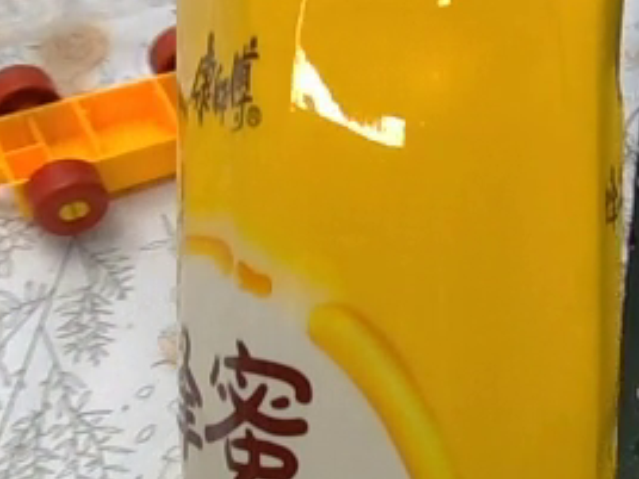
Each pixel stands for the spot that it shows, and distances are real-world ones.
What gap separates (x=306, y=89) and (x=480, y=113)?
14 mm

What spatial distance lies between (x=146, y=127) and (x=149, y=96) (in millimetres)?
12

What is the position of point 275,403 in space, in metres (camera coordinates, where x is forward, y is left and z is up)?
(0.081, 0.004, -0.014)

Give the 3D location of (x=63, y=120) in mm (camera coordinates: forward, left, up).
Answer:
(360, 92, 42)

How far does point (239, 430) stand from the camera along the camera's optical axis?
0.275ft

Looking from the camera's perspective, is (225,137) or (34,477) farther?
(34,477)

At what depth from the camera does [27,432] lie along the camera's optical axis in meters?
0.306

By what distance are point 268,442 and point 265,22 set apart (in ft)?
0.116

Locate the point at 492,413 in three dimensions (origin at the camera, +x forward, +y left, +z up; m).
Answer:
(0.080, -0.015, -0.015)

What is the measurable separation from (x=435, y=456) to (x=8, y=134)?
0.304 meters

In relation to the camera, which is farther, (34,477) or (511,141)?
(34,477)

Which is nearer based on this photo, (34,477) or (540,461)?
(540,461)

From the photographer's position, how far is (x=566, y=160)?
0.079m

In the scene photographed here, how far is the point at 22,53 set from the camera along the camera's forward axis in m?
0.406

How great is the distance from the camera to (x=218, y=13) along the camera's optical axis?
8.3 cm

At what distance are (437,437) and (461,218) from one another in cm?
1.9

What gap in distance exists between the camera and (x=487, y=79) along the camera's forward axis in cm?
7.7

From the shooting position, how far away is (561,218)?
80mm

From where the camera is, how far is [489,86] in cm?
7.7

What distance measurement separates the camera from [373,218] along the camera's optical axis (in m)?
0.077

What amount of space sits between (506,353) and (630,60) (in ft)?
1.298
